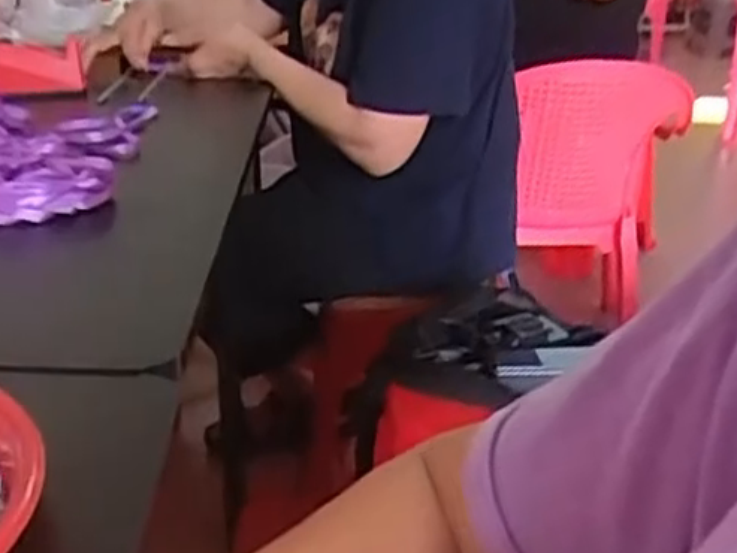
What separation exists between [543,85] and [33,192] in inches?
49.17

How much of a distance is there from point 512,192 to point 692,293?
108.5 centimetres

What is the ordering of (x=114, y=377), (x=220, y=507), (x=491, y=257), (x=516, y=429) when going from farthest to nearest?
1. (x=220, y=507)
2. (x=491, y=257)
3. (x=114, y=377)
4. (x=516, y=429)

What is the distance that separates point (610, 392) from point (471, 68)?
986mm

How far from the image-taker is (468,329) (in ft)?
3.752

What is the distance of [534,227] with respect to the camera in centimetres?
199.7

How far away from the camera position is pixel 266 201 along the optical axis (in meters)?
1.478

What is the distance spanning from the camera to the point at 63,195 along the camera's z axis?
77.4 cm

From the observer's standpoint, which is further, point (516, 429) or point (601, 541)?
point (516, 429)

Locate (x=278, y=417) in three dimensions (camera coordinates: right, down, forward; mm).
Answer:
(-158, 247, 1692)

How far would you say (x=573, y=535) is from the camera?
31.4 centimetres

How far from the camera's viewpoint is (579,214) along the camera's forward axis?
2.038m

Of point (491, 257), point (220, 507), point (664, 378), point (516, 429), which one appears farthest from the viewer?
point (220, 507)

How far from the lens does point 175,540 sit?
1.674 meters

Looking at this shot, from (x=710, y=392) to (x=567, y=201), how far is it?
1.752 m

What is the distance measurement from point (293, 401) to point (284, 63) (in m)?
0.670

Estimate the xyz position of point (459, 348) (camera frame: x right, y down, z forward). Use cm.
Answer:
(10.2, 8.3, 113.5)

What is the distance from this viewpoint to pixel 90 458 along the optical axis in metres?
0.545

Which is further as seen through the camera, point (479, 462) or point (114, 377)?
point (114, 377)

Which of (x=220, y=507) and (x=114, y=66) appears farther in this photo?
(x=220, y=507)

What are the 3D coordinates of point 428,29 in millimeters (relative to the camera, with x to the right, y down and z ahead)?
(69, -294, 1178)

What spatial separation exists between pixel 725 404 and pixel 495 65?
106.5cm

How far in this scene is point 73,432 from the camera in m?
0.542
